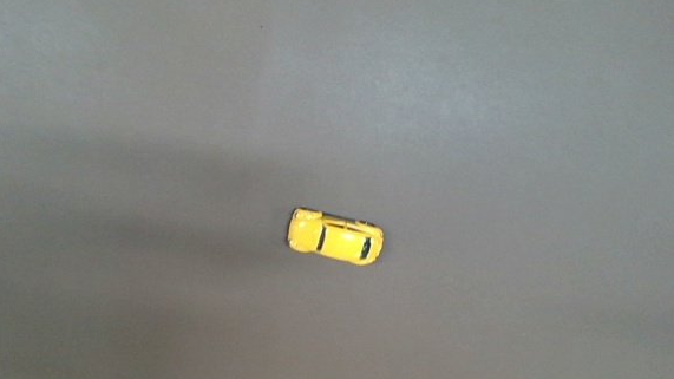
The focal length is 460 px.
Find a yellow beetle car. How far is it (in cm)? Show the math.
Location: (328, 235)
Endpoints: (290, 227), (382, 247)
Size in pixels = sqrt((382 - 290)**2 + (247 - 227)**2) = 94 px
Actual size ~ 10.3 cm
Depth = focal length * actual size / size in pixels = 460 * 10.3 / 94 = 50.4 cm
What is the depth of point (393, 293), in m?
0.546
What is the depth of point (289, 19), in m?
0.478
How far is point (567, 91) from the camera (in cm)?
47.8
